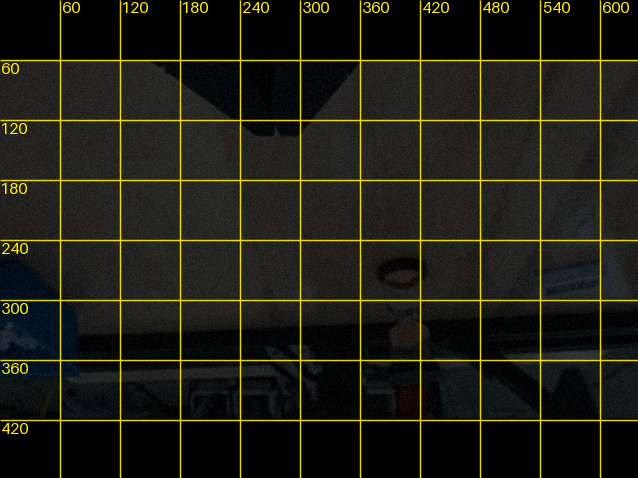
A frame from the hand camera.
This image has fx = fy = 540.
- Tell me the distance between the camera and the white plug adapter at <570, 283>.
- Somewhere near 0.509 m.
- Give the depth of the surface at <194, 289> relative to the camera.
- That's 0.525 m.
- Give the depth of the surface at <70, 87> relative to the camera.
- About 0.294 m from the camera.
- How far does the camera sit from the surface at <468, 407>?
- Its depth is about 2.875 m.
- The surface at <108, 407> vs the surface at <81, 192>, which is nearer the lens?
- That would be the surface at <81, 192>.
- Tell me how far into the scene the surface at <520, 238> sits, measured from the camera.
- The camera is 0.453 m from the surface at <520, 238>.
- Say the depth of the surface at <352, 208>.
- 0.406 m or so.
